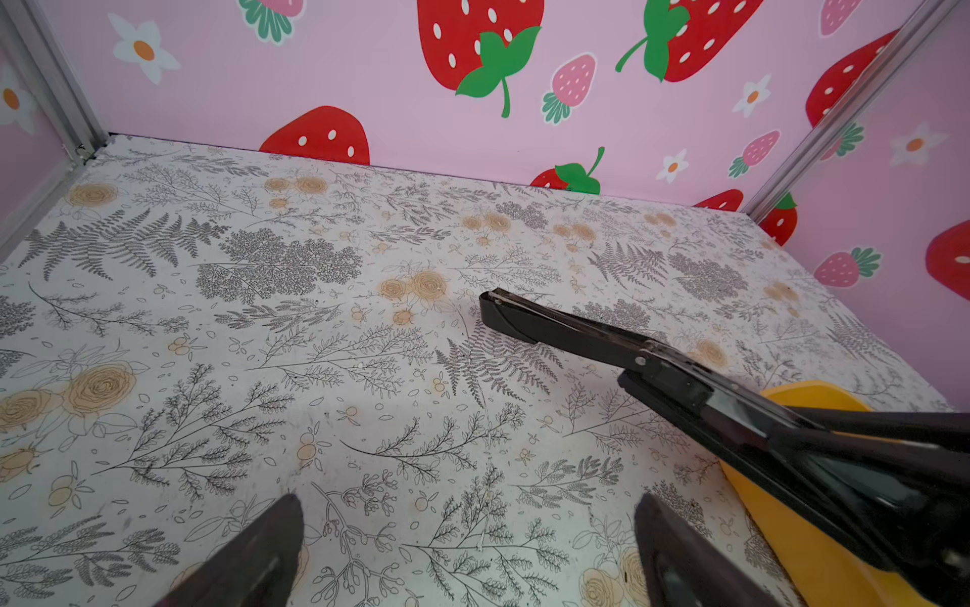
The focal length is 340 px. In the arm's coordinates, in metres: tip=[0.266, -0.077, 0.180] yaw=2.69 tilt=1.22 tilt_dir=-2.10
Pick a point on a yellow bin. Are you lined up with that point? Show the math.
Yellow bin: at (833, 578)
Where the gripper would land, going straight down: (411, 594)
Offset right in the image ~ 0.298 m
Offset up in the image ~ 0.008 m
Image right, in the arm's axes = (cos(yaw), sin(yaw)) = (cos(2.69), sin(2.69)) = (-0.900, 0.436)
Image up, in the arm's axes = (-sin(yaw), cos(yaw)) = (-0.436, -0.900)
Move = offset right * image right + offset up * image up = 0.298 * (-0.900, 0.436) + 0.008 * (-0.436, -0.900) = (-0.272, 0.123) m
New position = tip + move = (0.266, -0.077) + (-0.272, 0.123) = (-0.006, 0.046) m
Distance to move = sqrt((-0.272)**2 + 0.123**2) = 0.299 m
Lined up (within 0.02 m)? 0.299 >= 0.02, so no
